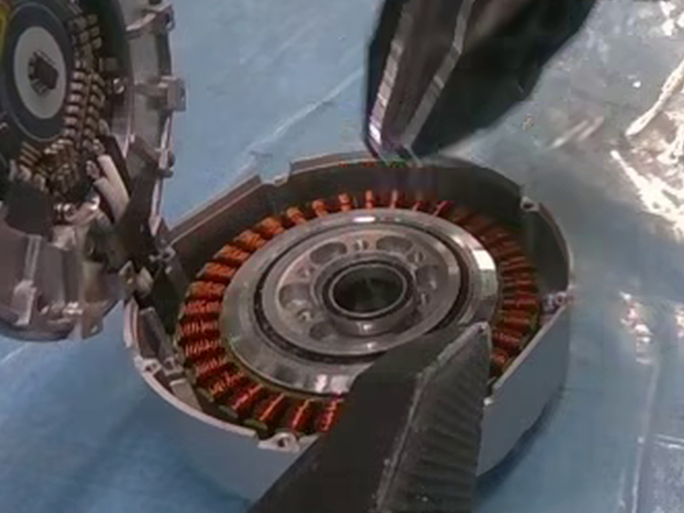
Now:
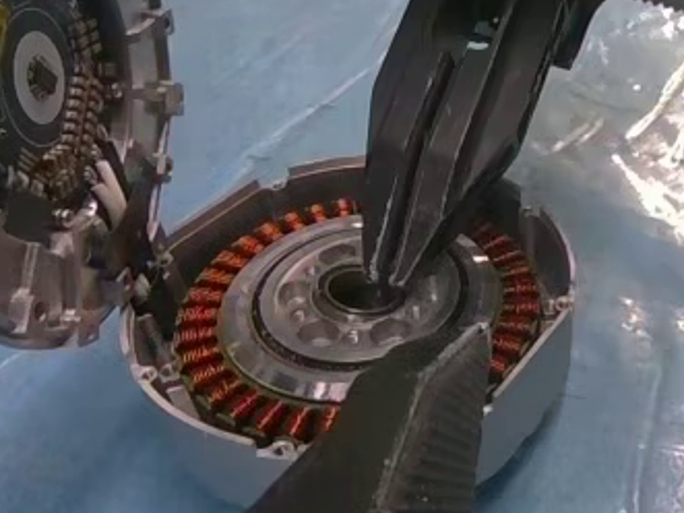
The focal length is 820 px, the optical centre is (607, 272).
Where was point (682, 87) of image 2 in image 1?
[682, 84]
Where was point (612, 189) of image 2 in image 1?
[611, 185]
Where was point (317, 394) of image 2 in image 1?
[318, 386]
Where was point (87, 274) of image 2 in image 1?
[90, 267]
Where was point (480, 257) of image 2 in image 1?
[480, 252]
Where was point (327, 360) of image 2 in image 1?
[329, 354]
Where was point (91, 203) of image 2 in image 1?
[94, 197]
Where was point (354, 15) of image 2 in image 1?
[355, 11]
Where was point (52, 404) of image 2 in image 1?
[55, 397]
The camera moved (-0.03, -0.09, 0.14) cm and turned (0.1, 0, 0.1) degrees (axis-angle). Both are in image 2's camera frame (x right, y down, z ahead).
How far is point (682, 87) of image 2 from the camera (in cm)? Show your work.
Match in image 1: (682, 84)
Lens distortion: small
With the camera's turn undone = (682, 84) rotated by (-0.1, 0, -0.1) degrees = (682, 85)
Shift in y = 85 - 87 = -2 px, too small to triangulate
Depth by eye ~ 31.1 cm
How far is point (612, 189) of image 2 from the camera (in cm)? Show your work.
Match in image 1: (611, 185)
Lens distortion: small
With the camera's turn undone = (611, 185) rotated by (-0.1, 0, -0.1) degrees = (611, 186)
Shift in y = 186 - 189 = -3 px, too small to triangulate
Depth by eye ~ 25.7 cm
